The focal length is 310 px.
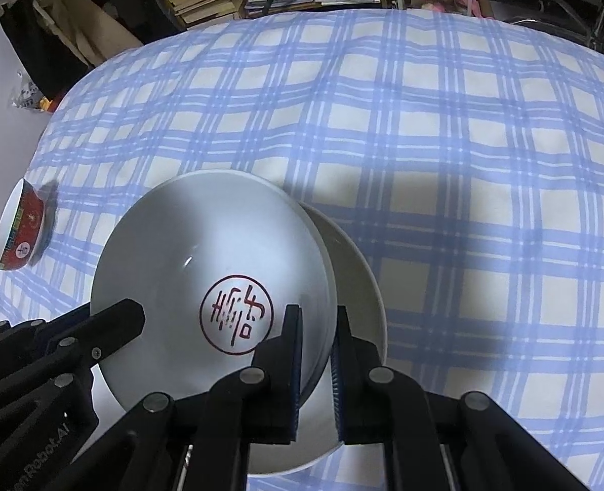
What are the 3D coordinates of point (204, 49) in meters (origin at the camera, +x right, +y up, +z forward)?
(-0.111, 0.216, 0.286)

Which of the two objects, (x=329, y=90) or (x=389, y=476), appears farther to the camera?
(x=329, y=90)

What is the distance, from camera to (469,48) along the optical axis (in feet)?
0.662

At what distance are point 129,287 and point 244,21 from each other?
0.325 meters

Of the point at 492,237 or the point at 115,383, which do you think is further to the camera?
the point at 492,237

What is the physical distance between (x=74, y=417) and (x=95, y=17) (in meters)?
1.140

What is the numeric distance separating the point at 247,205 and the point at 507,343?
0.509ft

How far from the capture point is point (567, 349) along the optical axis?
0.409ft

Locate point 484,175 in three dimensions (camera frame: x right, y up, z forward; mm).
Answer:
(115, 43, 169)

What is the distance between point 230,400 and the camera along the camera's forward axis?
0.068m

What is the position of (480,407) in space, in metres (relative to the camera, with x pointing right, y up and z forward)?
(0.044, -0.041, 0.061)

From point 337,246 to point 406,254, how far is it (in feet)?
0.170

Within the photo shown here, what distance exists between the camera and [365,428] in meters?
0.065

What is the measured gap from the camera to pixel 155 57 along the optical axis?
31.6cm

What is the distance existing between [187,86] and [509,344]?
33.8 cm

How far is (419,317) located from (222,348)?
0.107 meters

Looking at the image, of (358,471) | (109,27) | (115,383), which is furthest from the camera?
(109,27)

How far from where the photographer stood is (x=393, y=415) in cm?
6.2

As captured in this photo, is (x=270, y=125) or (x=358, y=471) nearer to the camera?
(x=358, y=471)

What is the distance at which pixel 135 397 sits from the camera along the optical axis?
118mm

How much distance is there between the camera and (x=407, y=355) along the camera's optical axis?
0.520 feet

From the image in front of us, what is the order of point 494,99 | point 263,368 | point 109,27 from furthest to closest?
point 109,27 > point 494,99 > point 263,368

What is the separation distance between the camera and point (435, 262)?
167 millimetres
